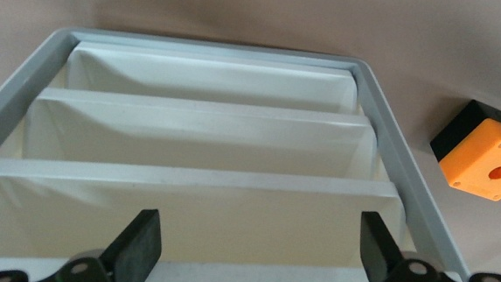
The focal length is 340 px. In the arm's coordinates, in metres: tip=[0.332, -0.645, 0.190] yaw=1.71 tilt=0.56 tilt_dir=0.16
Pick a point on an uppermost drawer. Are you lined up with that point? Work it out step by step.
Uppermost drawer: pixel (263, 278)
Going straight down, the gripper lands at: (267, 40)
Offset right in the picture: about 0.001 m
Offset up in the picture: about -0.014 m
Picture right, in the arm's axes = (cos(yaw), sin(yaw)) = (cos(1.71), sin(1.71)) = (-0.139, 0.990)
Picture up, in the arm's axes = (-sin(yaw), cos(yaw)) = (-0.990, -0.139)
Move = offset right * picture right + offset up * picture up = 0.001 * (-0.139, 0.990) + (-0.014) * (-0.990, -0.139) = (0.014, 0.003) m
Target = tip + move = (0.332, -0.645) + (0.014, 0.003) = (0.346, -0.642) m
Distance to move = sqrt(0.014^2 + 0.003^2) = 0.014 m
Lined up (within 0.02 m)? 0.014 < 0.02, so yes
